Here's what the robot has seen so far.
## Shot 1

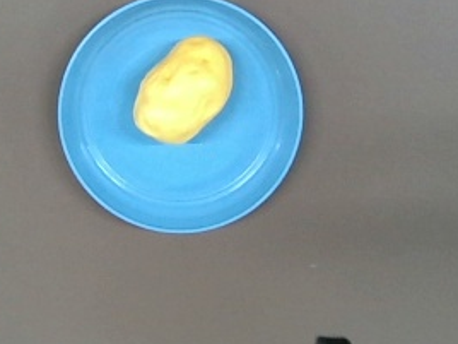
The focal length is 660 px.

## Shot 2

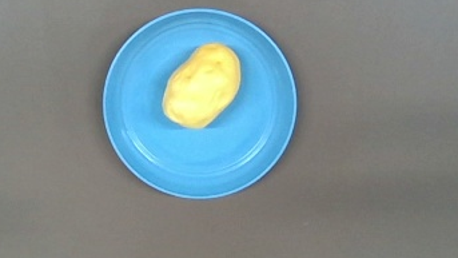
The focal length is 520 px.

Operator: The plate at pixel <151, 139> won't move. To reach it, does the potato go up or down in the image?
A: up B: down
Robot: B
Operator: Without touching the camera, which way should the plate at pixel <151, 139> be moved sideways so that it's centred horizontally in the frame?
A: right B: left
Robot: A
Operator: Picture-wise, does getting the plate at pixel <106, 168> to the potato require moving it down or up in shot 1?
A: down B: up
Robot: B
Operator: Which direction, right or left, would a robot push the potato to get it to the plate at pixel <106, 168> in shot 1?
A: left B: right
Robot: A
